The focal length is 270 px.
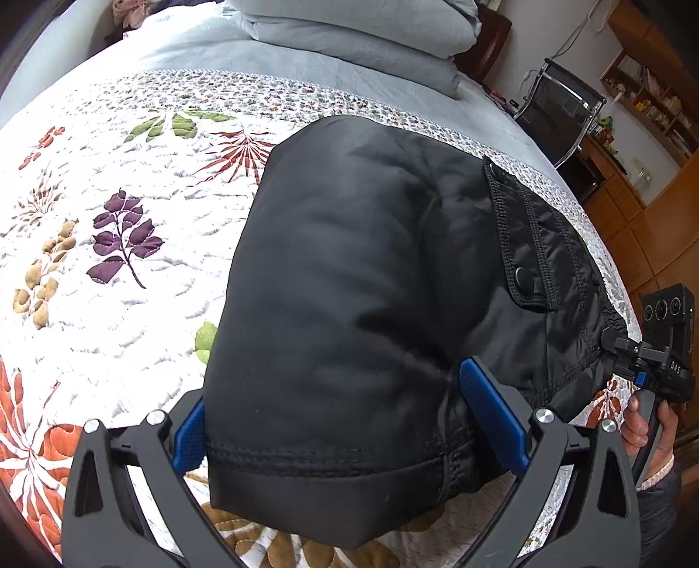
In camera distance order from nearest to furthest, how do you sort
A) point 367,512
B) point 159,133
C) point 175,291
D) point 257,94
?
point 367,512, point 175,291, point 159,133, point 257,94

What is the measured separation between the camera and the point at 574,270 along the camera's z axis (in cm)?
16.5

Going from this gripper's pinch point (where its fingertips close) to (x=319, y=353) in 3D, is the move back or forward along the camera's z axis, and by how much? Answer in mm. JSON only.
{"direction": "back", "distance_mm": 44}

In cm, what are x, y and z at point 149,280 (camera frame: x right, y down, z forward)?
(-12.4, -0.5, 13.1)

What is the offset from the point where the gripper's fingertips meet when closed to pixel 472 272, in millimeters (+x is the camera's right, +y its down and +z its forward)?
(68, -44, 9)

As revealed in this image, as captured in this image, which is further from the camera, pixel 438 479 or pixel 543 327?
pixel 543 327

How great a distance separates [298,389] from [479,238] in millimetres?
134

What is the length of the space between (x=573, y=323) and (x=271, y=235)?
206 mm

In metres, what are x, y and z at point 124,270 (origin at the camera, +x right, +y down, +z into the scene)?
(-0.145, -0.012, 0.126)

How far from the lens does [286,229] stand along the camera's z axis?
110 millimetres

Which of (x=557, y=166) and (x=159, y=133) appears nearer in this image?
(x=159, y=133)

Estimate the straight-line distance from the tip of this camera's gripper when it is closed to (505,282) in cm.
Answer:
10.6

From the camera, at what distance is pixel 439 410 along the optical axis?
0.318 ft

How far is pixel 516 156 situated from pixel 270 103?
0.576 meters

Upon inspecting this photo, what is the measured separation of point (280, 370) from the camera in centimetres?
8.4

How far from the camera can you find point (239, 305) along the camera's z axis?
0.098 meters

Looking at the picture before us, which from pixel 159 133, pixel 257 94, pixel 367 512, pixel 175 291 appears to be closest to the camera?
pixel 367 512

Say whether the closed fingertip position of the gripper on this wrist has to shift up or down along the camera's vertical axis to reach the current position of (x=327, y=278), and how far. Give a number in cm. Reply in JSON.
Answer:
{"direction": "up", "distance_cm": 3.9}

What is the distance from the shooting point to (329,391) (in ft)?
0.269

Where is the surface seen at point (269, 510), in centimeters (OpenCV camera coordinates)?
(-2.7, 7.4, 6.3)

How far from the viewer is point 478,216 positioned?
0.513 ft

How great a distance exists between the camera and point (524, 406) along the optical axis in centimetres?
7.1

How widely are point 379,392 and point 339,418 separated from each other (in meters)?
0.016

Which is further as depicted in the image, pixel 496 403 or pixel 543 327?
pixel 543 327

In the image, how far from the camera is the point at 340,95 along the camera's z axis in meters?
0.363

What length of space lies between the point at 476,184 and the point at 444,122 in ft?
1.375

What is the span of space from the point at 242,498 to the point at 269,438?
1.10 inches
